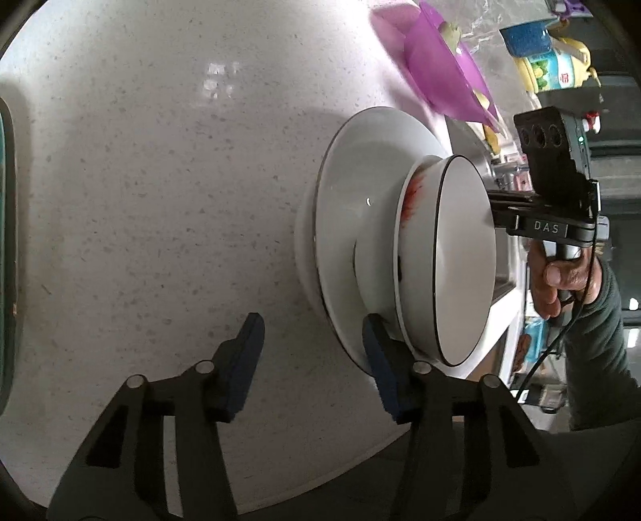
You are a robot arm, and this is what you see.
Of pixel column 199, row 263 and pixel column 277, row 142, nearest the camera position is pixel column 199, row 263.
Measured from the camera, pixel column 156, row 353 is 102 mm away.
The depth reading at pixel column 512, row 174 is 714 mm.
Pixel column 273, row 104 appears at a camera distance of 146 mm.
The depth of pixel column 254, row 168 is 139 mm.
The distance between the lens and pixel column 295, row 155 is 156 mm.
